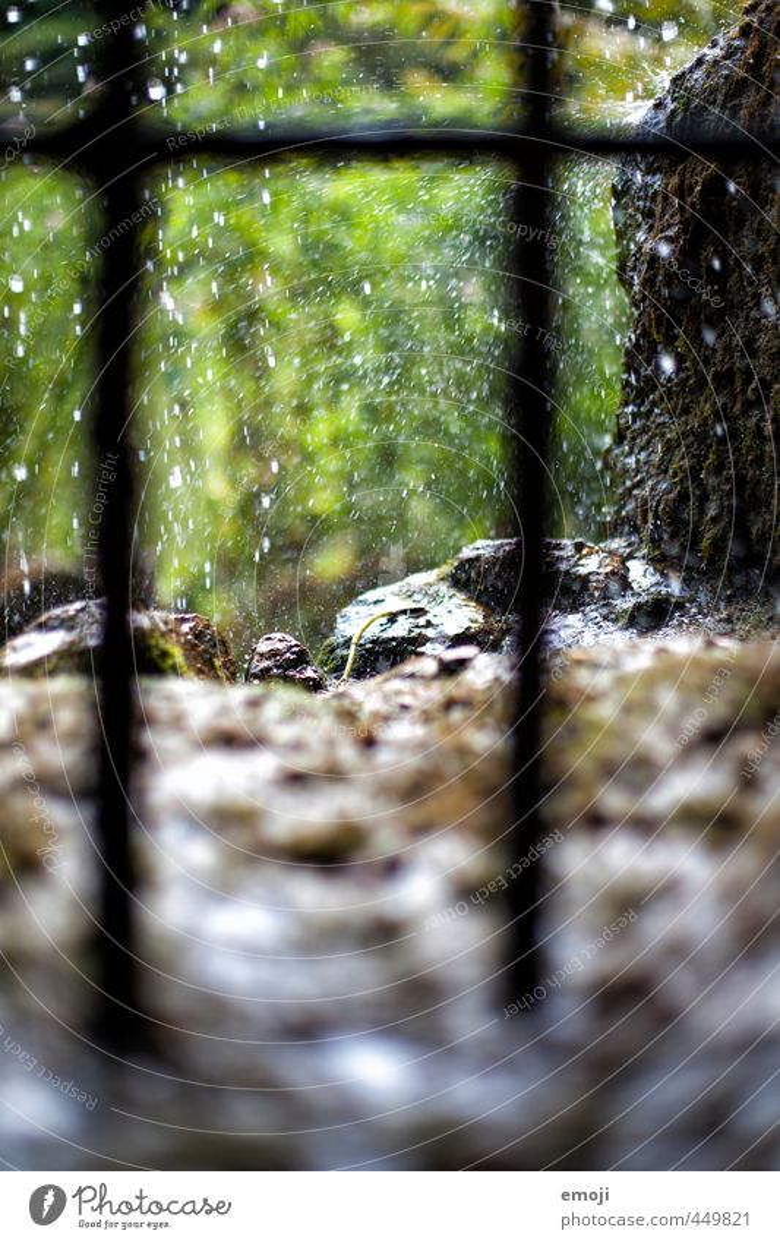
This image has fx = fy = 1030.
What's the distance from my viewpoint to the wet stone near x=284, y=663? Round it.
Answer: Depth: 31in.
